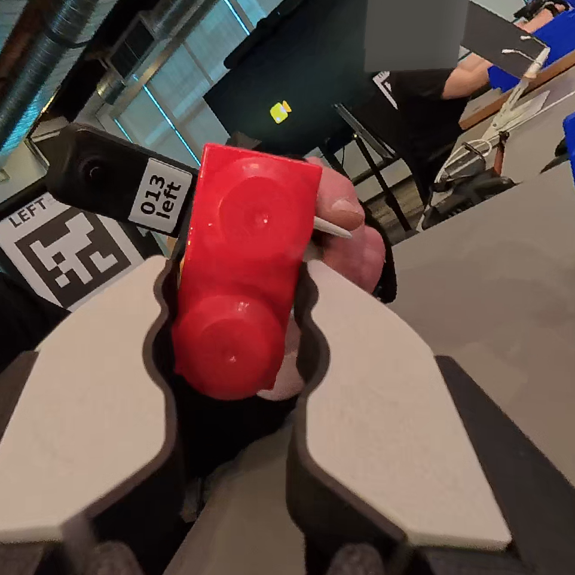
From where this photo was taken, how far away is the red two-stud plastic block at 244,265 in metres? Number only.
0.120
From where this photo was taken, how far away is the surface at 432,466 in metres? Number only.
0.075
From where this photo was taken, how far away is the surface at 451,110 in metres? Number only.
2.182
From where this photo was taken, how far away is the surface at 442,280 in metres? Number only.
0.531
From where this photo was taken, how far away is the surface at 97,424 in metres? Number only.
0.075
From where this photo was taken, how far away is the surface at 33,344 in metres? Number only.
0.404
